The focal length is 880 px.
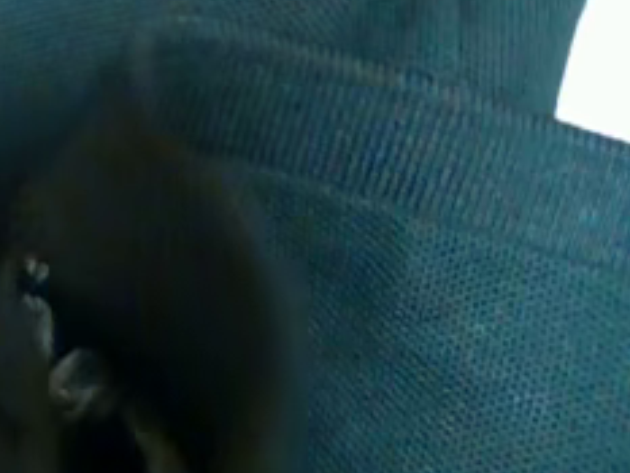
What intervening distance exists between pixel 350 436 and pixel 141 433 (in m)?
0.023

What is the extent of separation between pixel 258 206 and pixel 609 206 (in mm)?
37

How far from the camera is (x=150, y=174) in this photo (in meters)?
0.097

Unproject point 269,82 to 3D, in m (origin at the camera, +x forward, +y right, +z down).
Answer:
(0.097, -0.005, -0.017)

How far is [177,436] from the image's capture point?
3.79 inches

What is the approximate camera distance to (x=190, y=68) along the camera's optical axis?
0.096 meters

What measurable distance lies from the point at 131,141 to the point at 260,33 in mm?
22

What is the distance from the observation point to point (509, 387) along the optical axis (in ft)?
0.315

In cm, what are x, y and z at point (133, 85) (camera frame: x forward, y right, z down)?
(9.7, -2.0, -1.7)

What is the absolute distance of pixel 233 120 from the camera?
9.7cm

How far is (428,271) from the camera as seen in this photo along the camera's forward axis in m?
0.096

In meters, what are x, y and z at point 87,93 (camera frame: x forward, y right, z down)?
(0.107, -0.028, -0.018)

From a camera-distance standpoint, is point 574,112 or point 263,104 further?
point 574,112

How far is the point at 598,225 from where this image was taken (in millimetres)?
100

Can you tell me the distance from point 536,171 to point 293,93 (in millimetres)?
27

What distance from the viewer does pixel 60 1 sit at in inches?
4.18

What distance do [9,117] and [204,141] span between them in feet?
0.095

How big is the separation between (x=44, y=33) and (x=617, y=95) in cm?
7.3

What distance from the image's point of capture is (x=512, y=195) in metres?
0.099

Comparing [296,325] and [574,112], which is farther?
[574,112]
